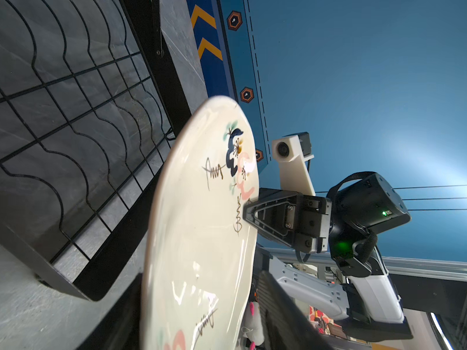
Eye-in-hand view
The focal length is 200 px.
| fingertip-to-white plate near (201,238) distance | 49 mm |
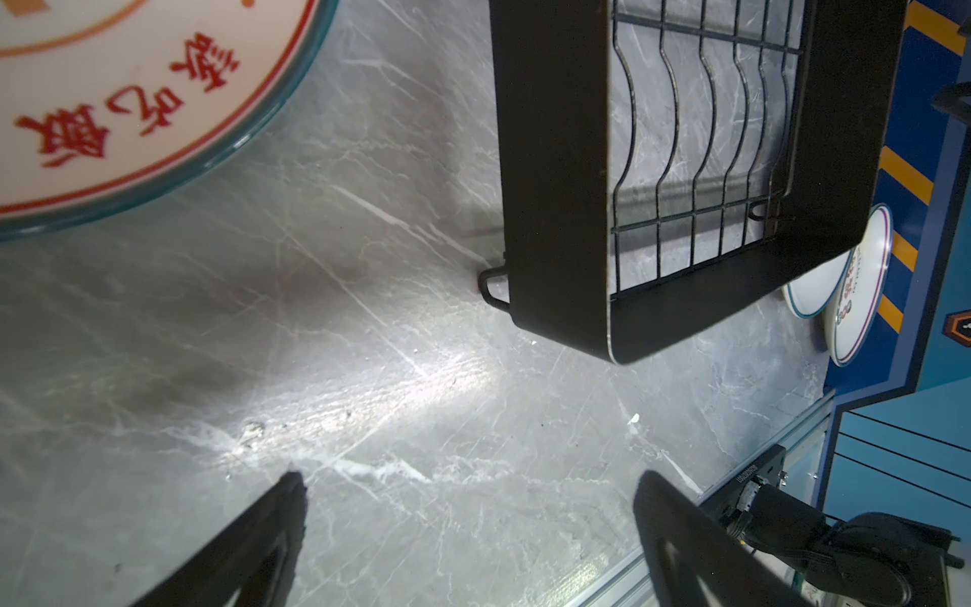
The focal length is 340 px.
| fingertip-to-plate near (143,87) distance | 135 mm |
